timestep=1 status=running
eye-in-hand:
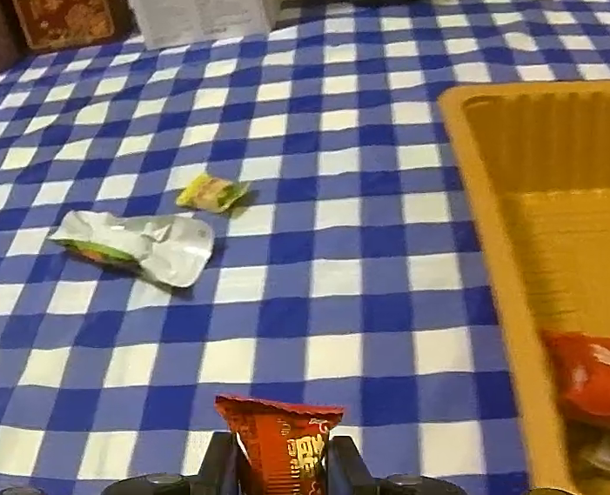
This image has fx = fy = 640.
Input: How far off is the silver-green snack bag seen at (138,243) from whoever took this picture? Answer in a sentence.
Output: In this image, the depth of the silver-green snack bag seen at (138,243) is roughly 38.8 centimetres.
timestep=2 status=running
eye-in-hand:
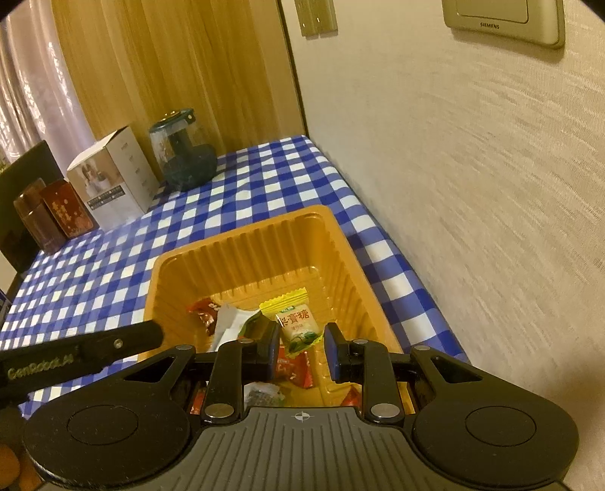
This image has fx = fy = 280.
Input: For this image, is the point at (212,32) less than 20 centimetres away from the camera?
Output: no
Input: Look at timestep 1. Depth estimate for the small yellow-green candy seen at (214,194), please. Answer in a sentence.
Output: From where the picture was taken, the small yellow-green candy seen at (214,194) is about 42.4 centimetres away.
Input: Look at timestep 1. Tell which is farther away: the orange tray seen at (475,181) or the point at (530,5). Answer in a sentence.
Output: Between the point at (530,5) and the orange tray seen at (475,181), the one that lies farther from the camera is the point at (530,5).
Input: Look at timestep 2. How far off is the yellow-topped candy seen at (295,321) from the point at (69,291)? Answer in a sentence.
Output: From the point at (69,291) to the yellow-topped candy seen at (295,321) it is 54.0 centimetres.
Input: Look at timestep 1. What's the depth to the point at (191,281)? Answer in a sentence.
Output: The range from the camera to the point at (191,281) is 37.7 centimetres.
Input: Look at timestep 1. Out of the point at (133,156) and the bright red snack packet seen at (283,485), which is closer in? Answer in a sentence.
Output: In the depth comparison of the point at (133,156) and the bright red snack packet seen at (283,485), the closer one is the bright red snack packet seen at (283,485).
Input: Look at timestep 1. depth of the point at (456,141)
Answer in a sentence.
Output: The camera is separated from the point at (456,141) by 33.6 centimetres.
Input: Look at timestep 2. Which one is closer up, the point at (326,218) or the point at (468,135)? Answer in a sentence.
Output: The point at (326,218) and the point at (468,135) differ in depth, and the closer of them is the point at (468,135).
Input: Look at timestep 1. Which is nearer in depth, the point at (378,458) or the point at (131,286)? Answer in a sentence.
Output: Looking at the point at (378,458) and the point at (131,286), what sits nearer the lens is the point at (378,458).
